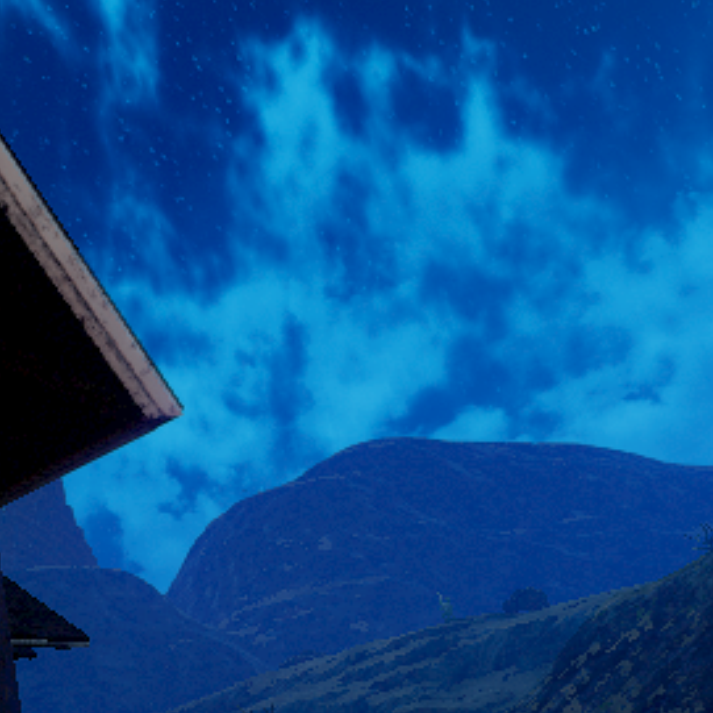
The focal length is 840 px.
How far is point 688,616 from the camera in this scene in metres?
43.3

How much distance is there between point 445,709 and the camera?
6465cm

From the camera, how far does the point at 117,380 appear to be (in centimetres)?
445

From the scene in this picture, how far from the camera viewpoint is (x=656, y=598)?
48.0m

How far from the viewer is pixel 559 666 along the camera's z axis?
157 ft
